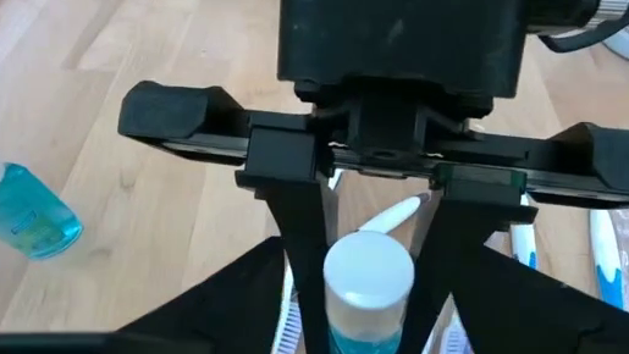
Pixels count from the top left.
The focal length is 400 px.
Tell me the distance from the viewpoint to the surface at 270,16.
Around 0.376 m.

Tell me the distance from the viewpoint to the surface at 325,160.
Around 0.122 m.

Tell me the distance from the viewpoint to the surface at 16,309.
Around 0.223 m.

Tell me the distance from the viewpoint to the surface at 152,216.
Around 0.258 m.

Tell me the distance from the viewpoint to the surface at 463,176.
Around 0.107 m.

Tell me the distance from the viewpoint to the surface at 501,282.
Around 0.077 m.

